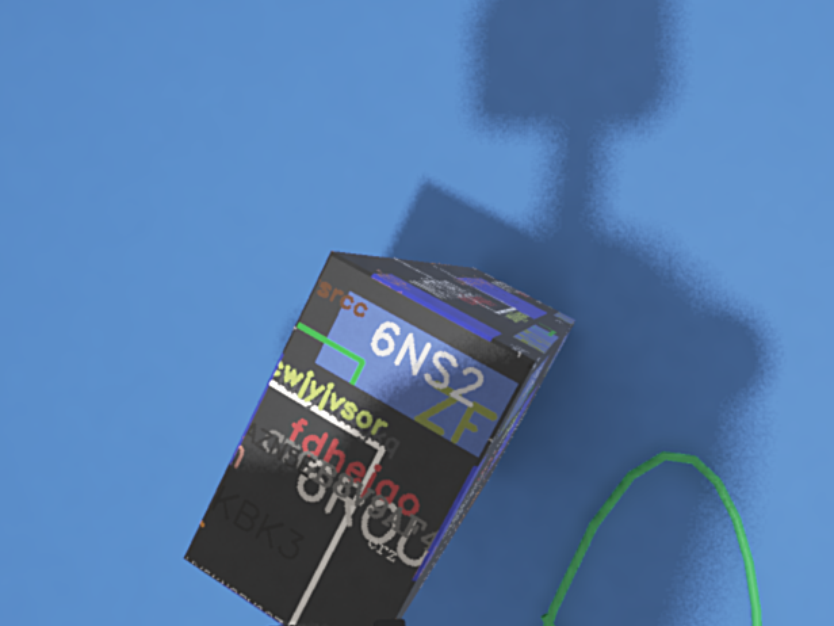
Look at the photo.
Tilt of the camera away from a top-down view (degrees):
14 deg
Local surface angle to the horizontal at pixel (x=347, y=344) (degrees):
0 deg
